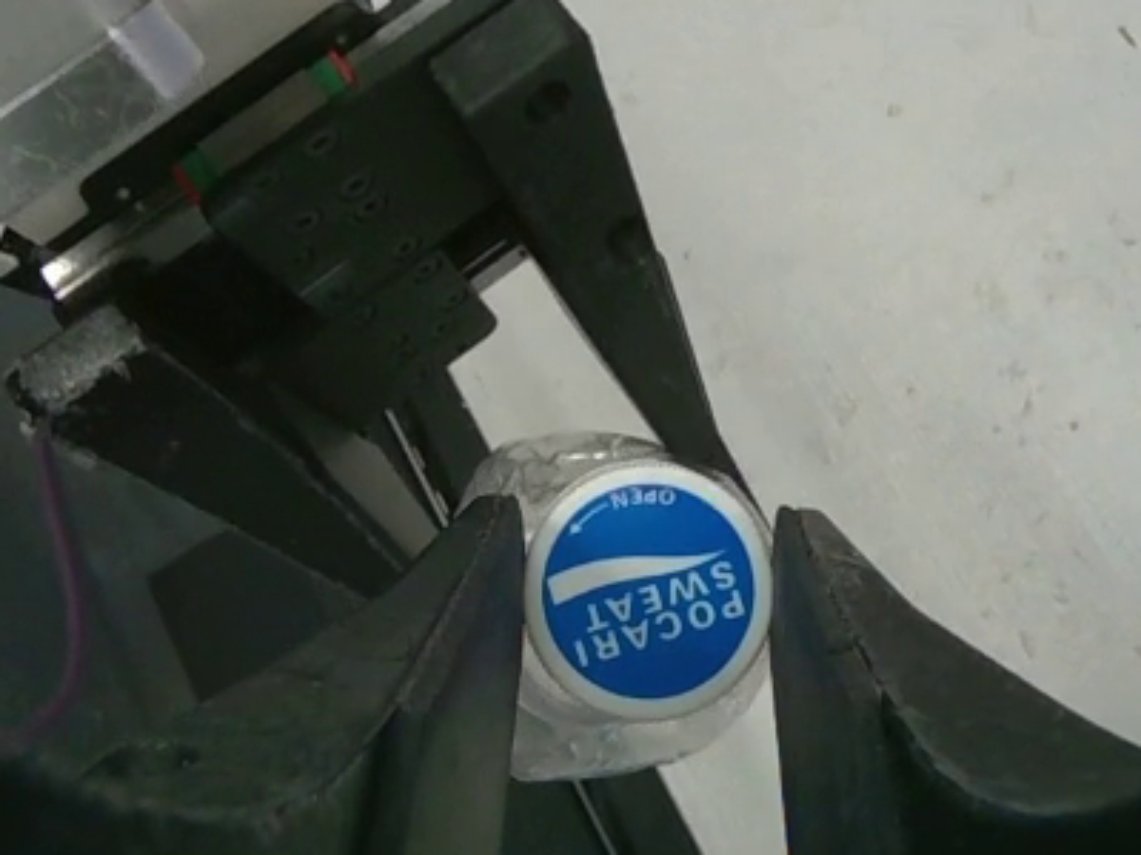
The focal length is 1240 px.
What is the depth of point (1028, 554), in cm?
50.9
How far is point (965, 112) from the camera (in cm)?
56.7
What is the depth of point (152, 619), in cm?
56.8
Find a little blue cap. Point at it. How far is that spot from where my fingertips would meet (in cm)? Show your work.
Where the fingertips would meet: pixel (644, 523), depth ≈ 14.9 cm
Little blue cap: pixel (648, 551), depth ≈ 13.9 cm
Forward = object depth - fingertip depth = 13.9 - 14.9 = -1.0 cm
Right of the fingertips ≈ 0.1 cm
Down from the fingertips ≈ 0.2 cm
Distance = √(forward² + right² + down²) = √((-1.0)² + 0.1² + 0.2²) = 1.0 cm
